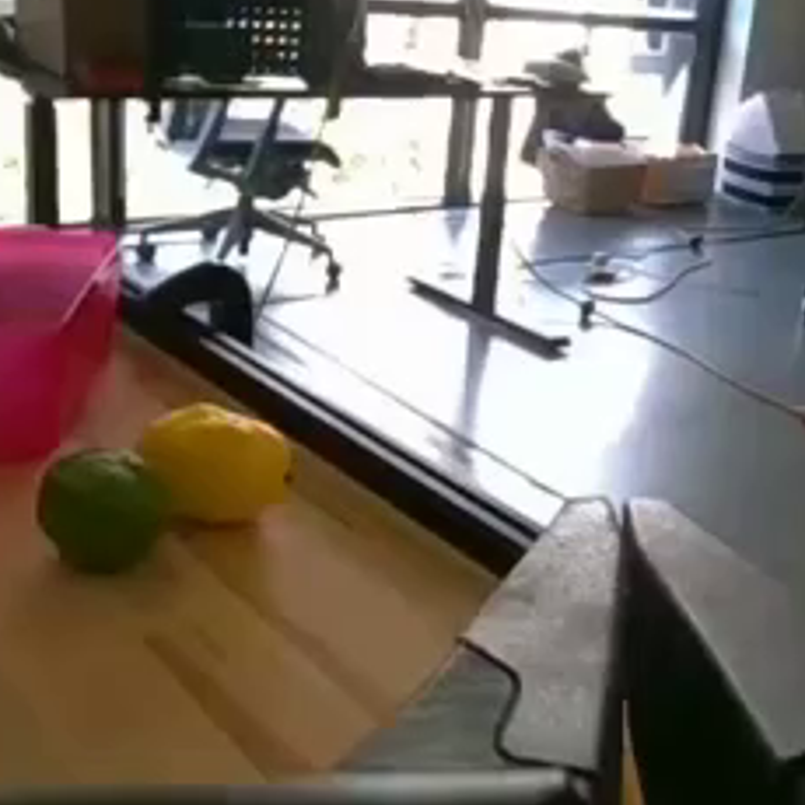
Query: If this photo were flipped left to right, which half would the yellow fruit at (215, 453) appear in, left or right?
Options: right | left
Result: right
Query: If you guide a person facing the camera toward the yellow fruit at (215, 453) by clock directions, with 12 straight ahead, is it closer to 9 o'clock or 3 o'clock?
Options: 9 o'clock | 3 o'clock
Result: 3 o'clock
